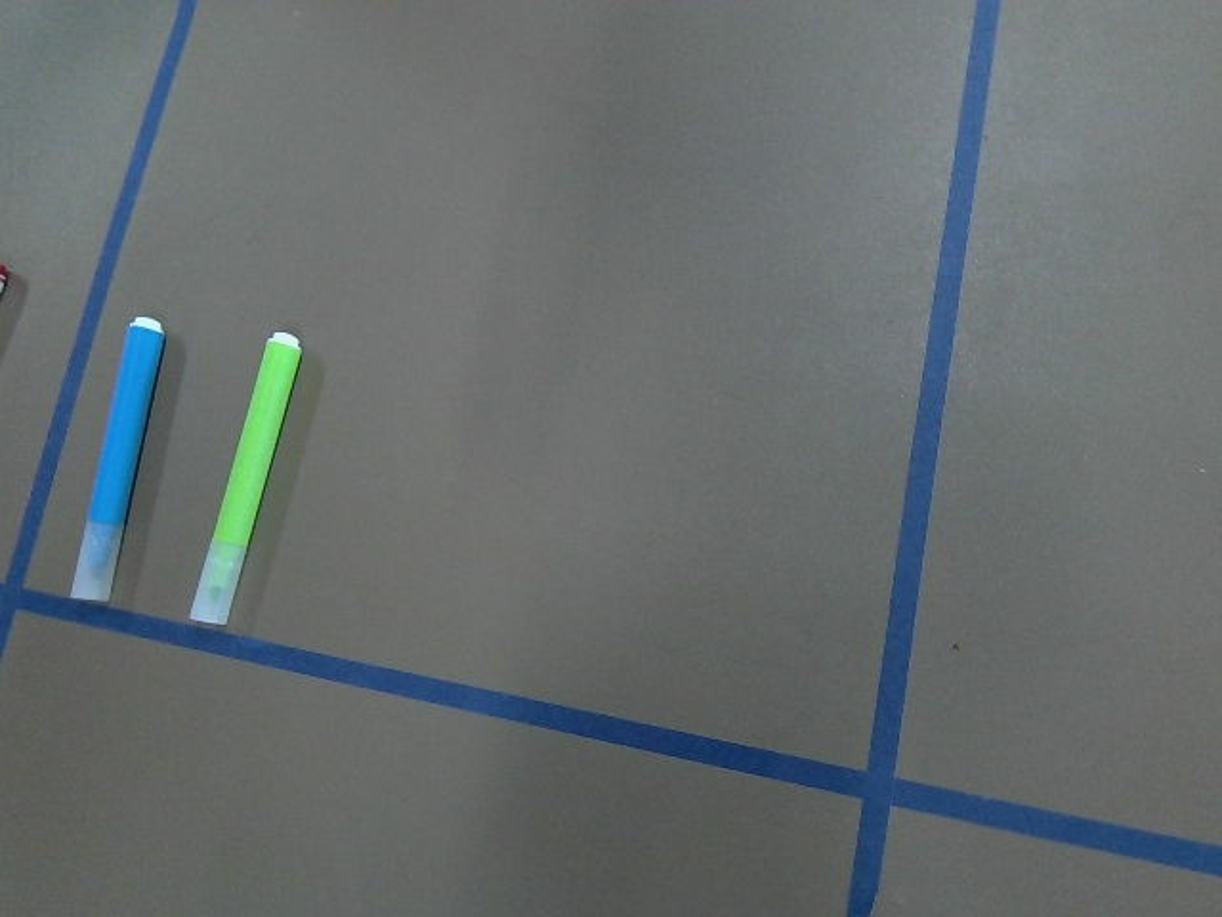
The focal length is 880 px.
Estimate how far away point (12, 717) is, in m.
0.398
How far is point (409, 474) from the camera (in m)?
0.391
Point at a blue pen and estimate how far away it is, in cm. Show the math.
Location: (146, 339)
Opposite edges: (89, 598), (149, 320)
Size in pixels = √((149 - 89)² + (598 - 320)²) = 284 px
Physical size ≈ 13.1 cm
Distance = focal length · physical size / size in pixels = 880 · 13.1 / 284 = 40.6 cm
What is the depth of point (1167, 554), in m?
0.332
